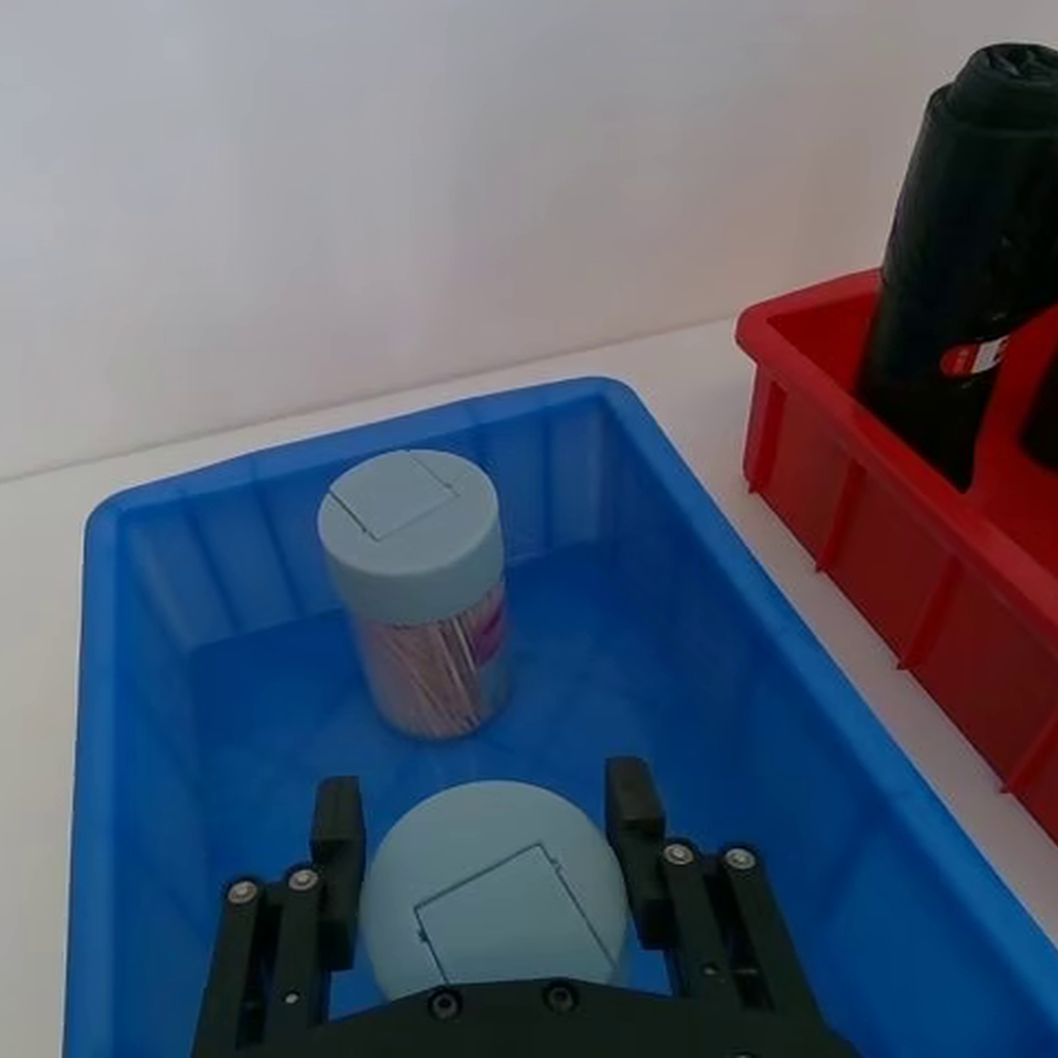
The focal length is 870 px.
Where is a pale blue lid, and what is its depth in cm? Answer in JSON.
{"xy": [408, 523], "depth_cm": 22.4}
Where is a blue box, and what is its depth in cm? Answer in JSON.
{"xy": [662, 651], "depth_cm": 28.4}
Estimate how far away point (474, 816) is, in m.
0.17
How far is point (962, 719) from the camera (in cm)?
26.2
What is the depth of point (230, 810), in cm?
25.7
